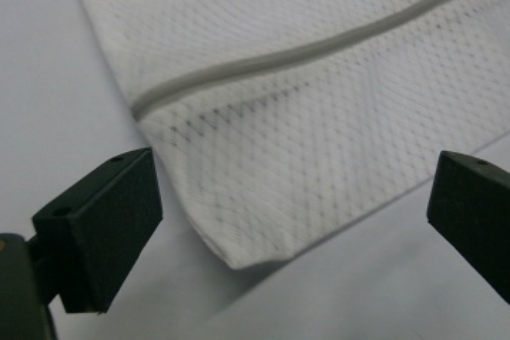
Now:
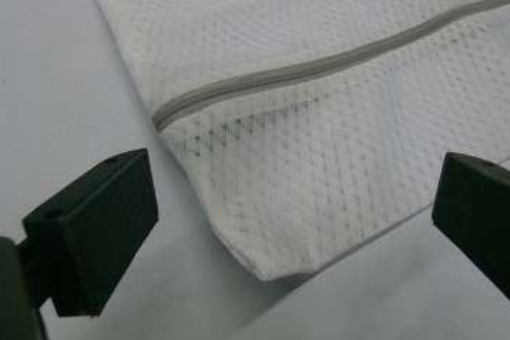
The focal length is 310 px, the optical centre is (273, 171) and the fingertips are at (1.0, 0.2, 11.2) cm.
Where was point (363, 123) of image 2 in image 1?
[343, 111]
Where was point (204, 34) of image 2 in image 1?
[184, 21]
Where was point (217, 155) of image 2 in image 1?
[194, 145]
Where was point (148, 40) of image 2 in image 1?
[127, 28]
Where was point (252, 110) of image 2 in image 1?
[230, 99]
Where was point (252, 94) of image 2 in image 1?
[231, 83]
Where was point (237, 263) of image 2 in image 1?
[210, 252]
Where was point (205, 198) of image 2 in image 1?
[182, 188]
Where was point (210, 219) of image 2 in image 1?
[185, 209]
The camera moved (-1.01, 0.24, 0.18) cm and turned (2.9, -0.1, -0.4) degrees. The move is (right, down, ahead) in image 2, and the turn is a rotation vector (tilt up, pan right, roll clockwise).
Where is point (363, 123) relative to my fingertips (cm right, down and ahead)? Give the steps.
Match in image 1: (343, 111)
Lens distortion: small
Without the rotation = (343, 111) rotated by (-2.9, 0.1, 0.4) degrees = (343, 128)
Disparity in x = 343 - 363 = -20 px
Pixels from centre = 343 - 273 = 70 px
Depth = (focal length × move right - pixels from centre × move ahead) / disparity = (310 × (-1.01) - 70 × 0.18) / (-20) = (-313.1 - 12.6) / (-20) = -325.7 / (-20) = 16.3 cm
Right of the camera = (x - centre x) × depth / focal length = (363 - 273) × 16.3 / 310 = 4.7 cm
Down from the camera = (y - centre y) × depth / focal length = (123 - 171) × 16.3 / 310 = -2.5 cm
Offset = (right, down, depth) - fingertips = (4.7, -2.5, 16.3) - (1.0, 0.2, 11.2) = (3.7, -2.7, 5.1) cm
Between the fingers? no
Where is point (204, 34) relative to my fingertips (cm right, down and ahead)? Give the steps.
Match in image 1: (184, 21)
Lens distortion: small
Without the rotation = (184, 21) rotated by (-2.9, 0.1, 0.4) degrees = (188, 39)
Disparity in x = 188 - 204 = -16 px
Pixels from centre = 188 - 273 = -85 px
Depth = (focal length × move right - pixels from centre × move ahead) / disparity = (310 × (-1.01) - (-85) × 0.18) / (-16) = (-313.1 - (-15.3)) / (-16) = -297.8 / (-16) = 18.6 cm
Right of the camera = (x - centre x) × depth / focal length = (204 - 273) × 18.6 / 310 = -4.1 cm
Down from the camera = (y - centre y) × depth / focal length = (34 - 171) × 18.6 / 310 = -8.2 cm
Offset = (right, down, depth) - fingertips = (-4.1, -8.2, 18.6) - (1.0, 0.2, 11.2) = (-5.1, -8.4, 7.4) cm
Between the fingers? no
